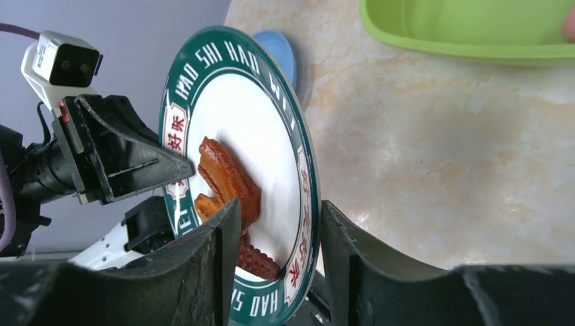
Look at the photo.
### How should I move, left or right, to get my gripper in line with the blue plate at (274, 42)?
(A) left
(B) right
A

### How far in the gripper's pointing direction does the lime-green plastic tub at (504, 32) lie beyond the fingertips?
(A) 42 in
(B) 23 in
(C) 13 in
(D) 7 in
D

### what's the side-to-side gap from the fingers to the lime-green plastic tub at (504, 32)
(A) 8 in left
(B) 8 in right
B

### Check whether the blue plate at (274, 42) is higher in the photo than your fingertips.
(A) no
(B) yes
B

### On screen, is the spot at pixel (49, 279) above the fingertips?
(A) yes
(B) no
B

